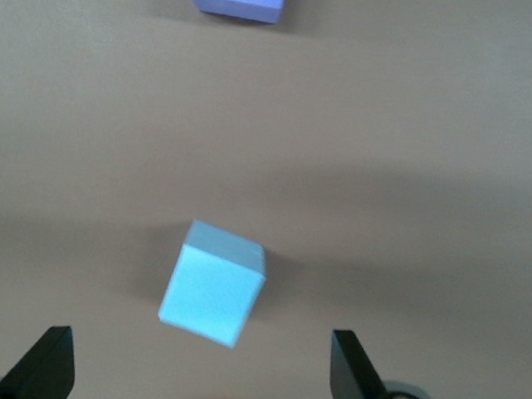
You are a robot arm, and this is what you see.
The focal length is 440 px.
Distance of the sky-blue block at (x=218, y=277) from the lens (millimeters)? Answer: About 307 mm
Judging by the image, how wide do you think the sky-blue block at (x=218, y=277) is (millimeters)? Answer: About 60 mm
